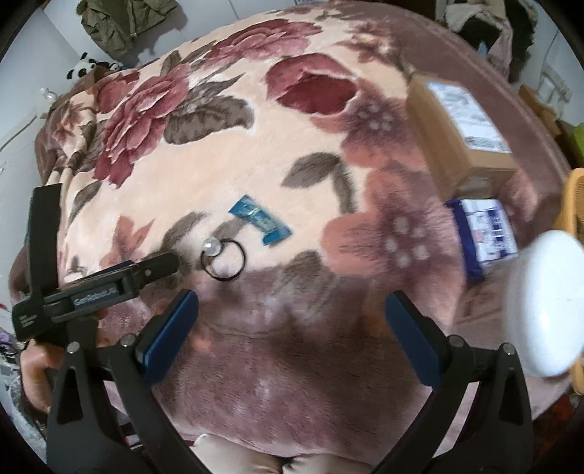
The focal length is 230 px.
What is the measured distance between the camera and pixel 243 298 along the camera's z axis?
0.823 feet

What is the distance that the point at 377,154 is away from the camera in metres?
0.263

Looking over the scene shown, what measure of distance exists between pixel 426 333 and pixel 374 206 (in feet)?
0.602

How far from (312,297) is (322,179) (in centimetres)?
14.0

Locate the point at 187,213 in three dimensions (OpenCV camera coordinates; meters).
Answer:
(-0.148, -0.028, 0.305)

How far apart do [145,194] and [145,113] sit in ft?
1.196

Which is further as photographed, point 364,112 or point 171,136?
point 171,136

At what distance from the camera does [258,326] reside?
23.7cm

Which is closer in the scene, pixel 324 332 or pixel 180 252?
pixel 324 332

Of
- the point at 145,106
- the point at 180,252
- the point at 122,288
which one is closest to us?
the point at 122,288

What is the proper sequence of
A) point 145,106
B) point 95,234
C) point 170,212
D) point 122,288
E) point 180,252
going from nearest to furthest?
point 122,288
point 180,252
point 170,212
point 95,234
point 145,106

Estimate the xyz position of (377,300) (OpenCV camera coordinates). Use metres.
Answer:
(0.089, 0.069, 0.206)

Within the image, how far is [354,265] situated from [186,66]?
852mm

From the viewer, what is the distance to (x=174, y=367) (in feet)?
0.767

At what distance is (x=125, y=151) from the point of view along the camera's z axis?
1.636 feet

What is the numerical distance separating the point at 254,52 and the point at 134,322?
68.2 cm

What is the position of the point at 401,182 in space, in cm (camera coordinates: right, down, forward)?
(13.4, -5.9, 24.0)

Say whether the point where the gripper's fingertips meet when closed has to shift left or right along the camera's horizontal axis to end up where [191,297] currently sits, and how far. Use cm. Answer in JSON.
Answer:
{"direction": "left", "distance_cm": 5.0}

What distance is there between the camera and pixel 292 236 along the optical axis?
256 millimetres

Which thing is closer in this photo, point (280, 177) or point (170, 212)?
point (280, 177)

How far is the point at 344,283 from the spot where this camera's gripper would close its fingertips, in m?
0.109

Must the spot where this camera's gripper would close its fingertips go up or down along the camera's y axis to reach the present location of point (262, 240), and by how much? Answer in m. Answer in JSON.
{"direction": "up", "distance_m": 0.028}

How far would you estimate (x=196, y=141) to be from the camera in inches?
14.86

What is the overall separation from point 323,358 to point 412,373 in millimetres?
96

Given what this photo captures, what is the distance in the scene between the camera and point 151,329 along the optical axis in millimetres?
72

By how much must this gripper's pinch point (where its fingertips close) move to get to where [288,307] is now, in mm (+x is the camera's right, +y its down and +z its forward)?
(-2, 45, 104)

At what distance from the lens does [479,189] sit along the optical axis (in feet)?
0.616
